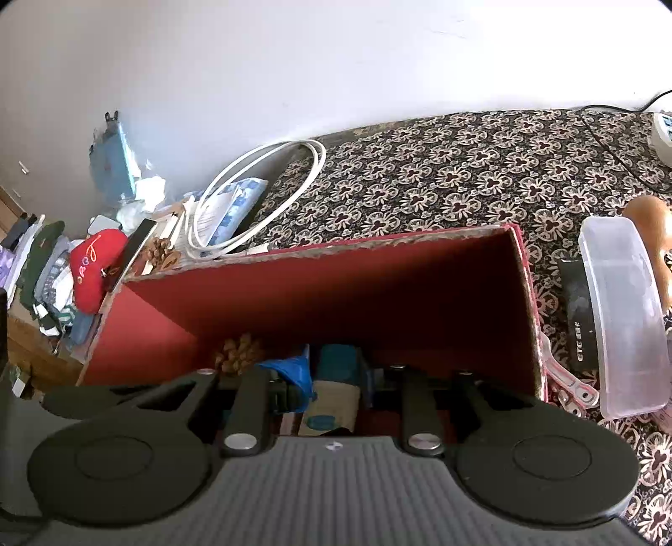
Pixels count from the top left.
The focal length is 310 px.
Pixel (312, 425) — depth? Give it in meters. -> 0.198 m
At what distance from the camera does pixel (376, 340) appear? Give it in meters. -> 0.216 m
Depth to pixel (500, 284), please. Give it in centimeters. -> 13.6 cm
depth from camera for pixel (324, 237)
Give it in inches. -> 13.4 in
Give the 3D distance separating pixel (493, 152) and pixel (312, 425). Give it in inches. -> 13.3 in
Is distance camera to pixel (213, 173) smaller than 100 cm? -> yes
